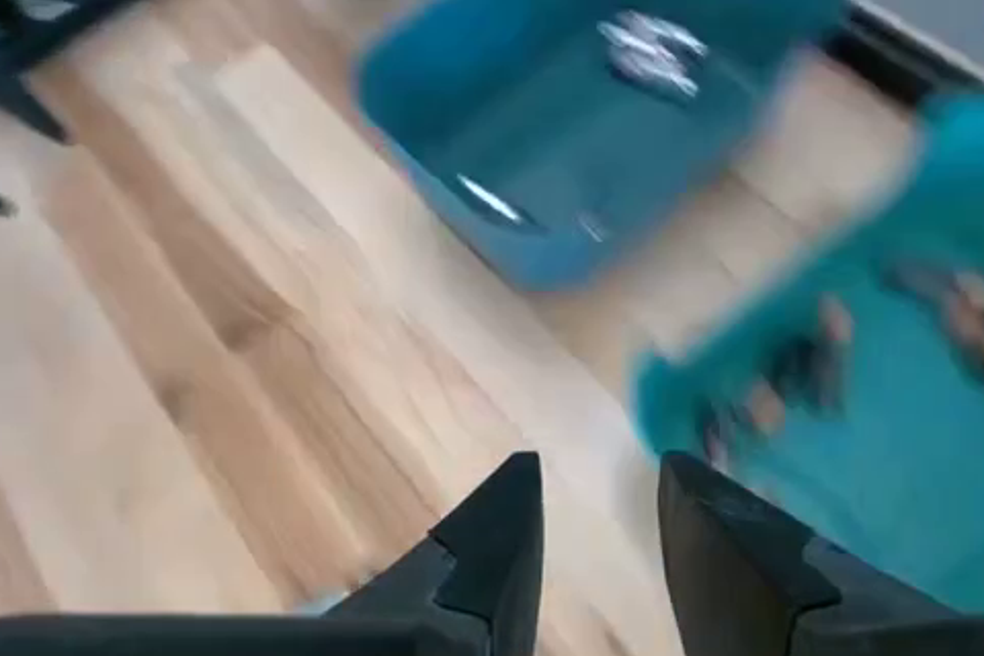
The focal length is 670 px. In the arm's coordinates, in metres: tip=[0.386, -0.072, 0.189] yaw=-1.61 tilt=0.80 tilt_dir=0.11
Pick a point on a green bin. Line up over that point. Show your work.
Green bin: pixel (976, 365)
Spot straight below the gripper: (627, 605)
Error right in the image ≈ 0.159 m
Error up in the image ≈ 0.097 m
Image right, in the arm's axes = (cos(yaw), sin(yaw)) = (cos(-1.61), sin(-1.61)) = (-0.039, -0.999)
Image up, in the arm's axes = (-sin(yaw), cos(yaw)) = (0.999, -0.039)
Move = error right × image right + error up × image up = 0.159 × (-0.039, -0.999) + 0.097 × (0.999, -0.039) = (0.091, -0.163) m
Goal = tip + move = (0.386, -0.072) + (0.091, -0.163) = (0.477, -0.235) m
Length of the move = √(0.091² + (-0.163)²) = 0.187 m
Lined up before the move (within 0.02 m)? 0.187 ≥ 0.02, so no
